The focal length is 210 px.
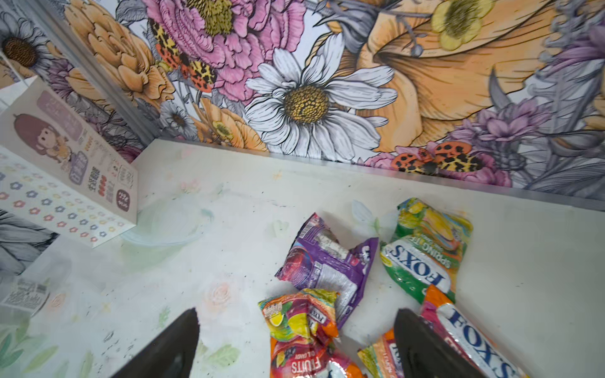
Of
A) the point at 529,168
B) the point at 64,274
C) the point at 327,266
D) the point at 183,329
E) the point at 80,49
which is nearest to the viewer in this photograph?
the point at 183,329

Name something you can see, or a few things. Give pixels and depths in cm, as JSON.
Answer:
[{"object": "green packet", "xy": [425, 252], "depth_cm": 29.8}]

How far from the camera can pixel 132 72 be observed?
0.574 m

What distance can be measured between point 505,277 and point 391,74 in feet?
1.078

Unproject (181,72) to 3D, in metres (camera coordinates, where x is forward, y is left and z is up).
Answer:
(0.502, 0.272, 0.284)

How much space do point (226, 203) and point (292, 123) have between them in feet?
0.764

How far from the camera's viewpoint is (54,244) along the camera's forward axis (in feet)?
1.818

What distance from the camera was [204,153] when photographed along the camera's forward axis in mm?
634

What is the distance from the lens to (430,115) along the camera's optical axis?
1.160ft

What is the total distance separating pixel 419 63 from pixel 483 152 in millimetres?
194

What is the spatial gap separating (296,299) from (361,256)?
0.114 meters

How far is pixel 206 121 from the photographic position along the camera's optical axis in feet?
1.994

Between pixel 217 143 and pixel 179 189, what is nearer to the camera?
pixel 179 189

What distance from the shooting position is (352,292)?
0.302m

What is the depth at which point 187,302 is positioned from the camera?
1.277 ft

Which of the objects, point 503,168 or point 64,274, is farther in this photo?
point 64,274

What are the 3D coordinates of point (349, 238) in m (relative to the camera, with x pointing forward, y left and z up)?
(0.391, -0.098, -0.066)

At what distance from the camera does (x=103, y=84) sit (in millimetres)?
630
